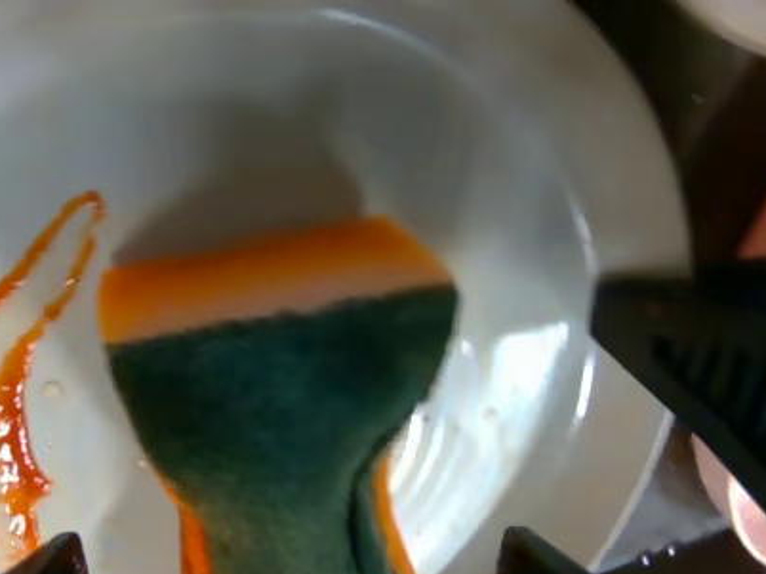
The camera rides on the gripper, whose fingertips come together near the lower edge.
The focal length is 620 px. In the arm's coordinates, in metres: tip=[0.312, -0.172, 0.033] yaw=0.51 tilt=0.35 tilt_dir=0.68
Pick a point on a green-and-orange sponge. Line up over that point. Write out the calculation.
Green-and-orange sponge: at (286, 430)
Going straight down, the gripper lands at: (276, 533)
Error right in the picture: about 0.002 m
Error up in the picture: about 0.020 m
Picture right, in the arm's axes = (cos(yaw), sin(yaw)) = (cos(0.51), sin(0.51)) = (0.873, 0.488)
Picture up, in the arm's axes = (-sin(yaw), cos(yaw)) = (-0.488, 0.873)
Move = error right * picture right + error up * picture up = 0.002 * (0.873, 0.488) + 0.020 * (-0.488, 0.873) = (-0.008, 0.018) m
New position = tip + move = (0.312, -0.172) + (-0.008, 0.018) = (0.304, -0.154) m
Length of the move = sqrt((-0.008)^2 + 0.018^2) = 0.01970 m
Lined up before moving (within 0.02 m)? 0.01970 < 0.02, so yes
